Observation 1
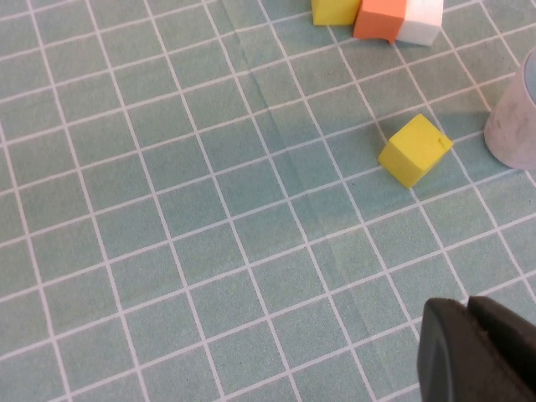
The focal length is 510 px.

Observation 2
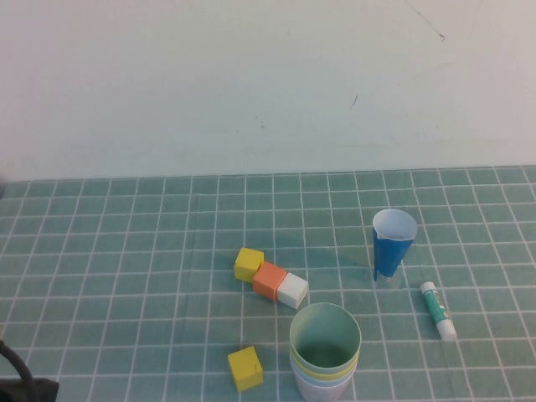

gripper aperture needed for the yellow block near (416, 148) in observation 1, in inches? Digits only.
1.9
